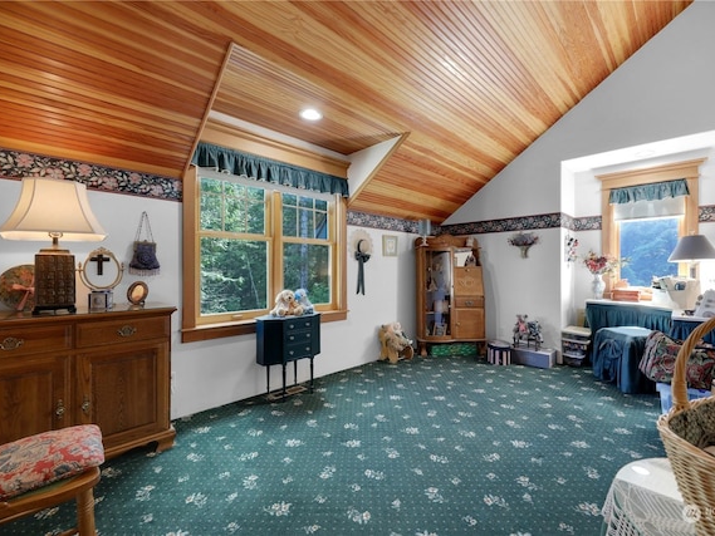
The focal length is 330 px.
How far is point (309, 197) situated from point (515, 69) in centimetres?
246

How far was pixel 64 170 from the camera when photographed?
7.72 ft

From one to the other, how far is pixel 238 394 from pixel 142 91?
2.54 metres

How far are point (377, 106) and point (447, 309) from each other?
2.98 metres

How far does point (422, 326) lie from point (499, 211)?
2.05 m

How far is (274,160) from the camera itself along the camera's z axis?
134 inches

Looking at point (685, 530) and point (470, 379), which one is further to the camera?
point (470, 379)

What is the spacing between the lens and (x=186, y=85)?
223cm

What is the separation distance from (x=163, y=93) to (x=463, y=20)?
2172mm

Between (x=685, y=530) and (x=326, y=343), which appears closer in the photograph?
(x=685, y=530)

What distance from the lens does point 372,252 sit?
177 inches

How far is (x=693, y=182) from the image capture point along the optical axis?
3713 mm

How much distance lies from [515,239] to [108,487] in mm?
4784

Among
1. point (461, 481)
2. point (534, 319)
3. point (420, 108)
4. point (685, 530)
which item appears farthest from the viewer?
point (534, 319)

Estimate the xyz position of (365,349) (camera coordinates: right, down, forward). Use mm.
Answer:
(109, 1079, 4370)

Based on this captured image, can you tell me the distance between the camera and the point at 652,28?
135 inches

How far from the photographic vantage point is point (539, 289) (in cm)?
440

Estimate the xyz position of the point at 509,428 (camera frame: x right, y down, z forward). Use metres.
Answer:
(1.20, 1.27, 2.56)

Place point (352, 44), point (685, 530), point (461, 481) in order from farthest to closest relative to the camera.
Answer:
1. point (352, 44)
2. point (461, 481)
3. point (685, 530)

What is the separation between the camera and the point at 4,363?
181 centimetres

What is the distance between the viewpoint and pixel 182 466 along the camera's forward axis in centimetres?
216

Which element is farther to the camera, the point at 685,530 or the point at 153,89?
the point at 153,89

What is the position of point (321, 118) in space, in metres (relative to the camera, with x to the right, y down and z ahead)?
(-0.34, -1.41, 3.16)
